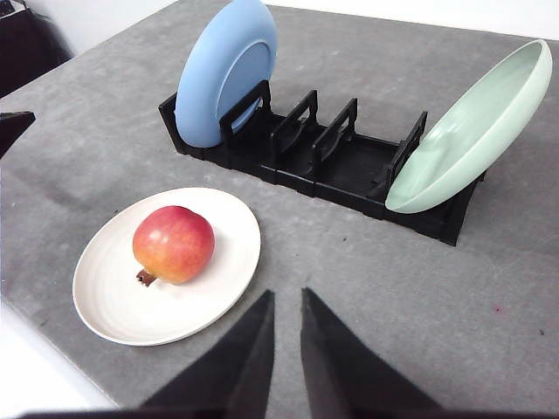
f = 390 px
- Give me the direct distance from the point located at [223, 214] to the blue plate located at [226, 71].
- about 16.4 cm
- What's the range from the camera to the pale green plate located at [471, 131]?
- about 43.0 cm
- Figure out whether the pomegranate located at [174, 245] or the black dish rack located at [296, 157] is nearer the camera.
- the pomegranate
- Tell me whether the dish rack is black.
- Yes, it's black.
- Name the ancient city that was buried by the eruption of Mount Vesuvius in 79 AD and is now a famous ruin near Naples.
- The city was Pompeii.
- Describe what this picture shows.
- A red pomegranate sits on a white plate on a gray speckled table, next to a black rack holding a blue plate and a pale green plate, with dark gripper fingers at the bottom edge.
- distance camera the spot at [535, 163]
- about 47.5 cm
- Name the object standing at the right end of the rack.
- A pale green plate.
